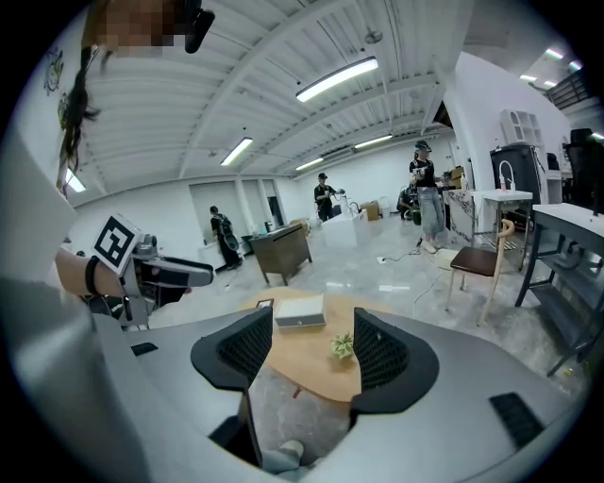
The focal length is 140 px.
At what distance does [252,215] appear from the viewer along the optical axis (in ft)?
15.894

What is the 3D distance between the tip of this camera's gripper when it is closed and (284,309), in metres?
0.645

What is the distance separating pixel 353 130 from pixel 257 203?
405.2cm

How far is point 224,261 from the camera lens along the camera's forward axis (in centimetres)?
342.8

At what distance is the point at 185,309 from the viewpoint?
69.17 inches

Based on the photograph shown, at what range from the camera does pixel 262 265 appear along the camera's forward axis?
209.6 centimetres

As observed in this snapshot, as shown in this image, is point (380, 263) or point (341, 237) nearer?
point (380, 263)

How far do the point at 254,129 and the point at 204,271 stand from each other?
3.441 m

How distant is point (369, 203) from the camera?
4926 millimetres

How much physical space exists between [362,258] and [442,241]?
4.601 feet

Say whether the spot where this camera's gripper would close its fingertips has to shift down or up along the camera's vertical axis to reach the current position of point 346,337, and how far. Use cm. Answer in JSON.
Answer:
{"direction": "down", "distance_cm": 28.2}

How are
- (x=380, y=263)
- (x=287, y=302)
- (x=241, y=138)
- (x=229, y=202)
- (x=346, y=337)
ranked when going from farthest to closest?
(x=229, y=202) → (x=241, y=138) → (x=380, y=263) → (x=287, y=302) → (x=346, y=337)

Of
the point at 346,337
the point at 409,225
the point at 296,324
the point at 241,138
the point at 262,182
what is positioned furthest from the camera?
the point at 262,182

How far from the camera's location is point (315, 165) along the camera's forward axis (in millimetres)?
5328

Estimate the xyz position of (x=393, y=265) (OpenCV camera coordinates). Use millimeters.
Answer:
(1108, 336, 1717)

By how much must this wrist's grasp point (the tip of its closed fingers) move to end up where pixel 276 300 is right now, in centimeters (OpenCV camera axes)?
(-20.9, 34.5, 77.7)

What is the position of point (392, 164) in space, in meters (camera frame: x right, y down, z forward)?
(2.957, -2.721, 4.323)

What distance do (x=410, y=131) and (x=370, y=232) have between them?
3.781 metres

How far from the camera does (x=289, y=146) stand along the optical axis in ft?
12.321

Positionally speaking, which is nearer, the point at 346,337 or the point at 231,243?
the point at 346,337

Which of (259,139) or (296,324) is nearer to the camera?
(296,324)

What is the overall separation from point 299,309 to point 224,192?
15.805 ft

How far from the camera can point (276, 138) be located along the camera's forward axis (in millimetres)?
3064

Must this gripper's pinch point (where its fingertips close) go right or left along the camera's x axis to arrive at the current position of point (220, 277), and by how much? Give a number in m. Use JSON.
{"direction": "left", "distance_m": 2.076}

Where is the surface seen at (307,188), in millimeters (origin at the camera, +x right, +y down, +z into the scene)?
(-99, -2134, 5599)

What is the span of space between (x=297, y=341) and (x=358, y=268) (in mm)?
1579

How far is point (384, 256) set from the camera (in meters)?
2.044
